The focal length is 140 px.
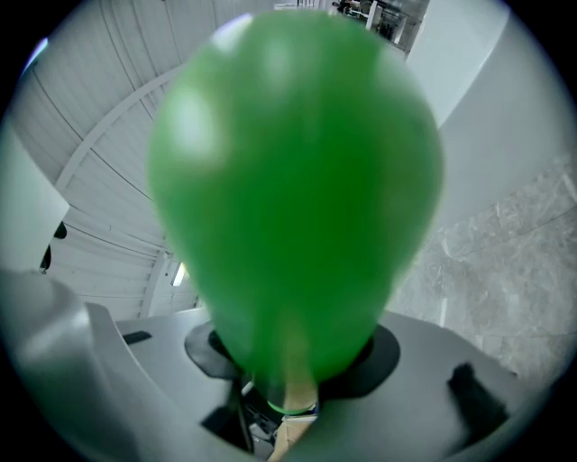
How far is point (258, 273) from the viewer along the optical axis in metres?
0.039
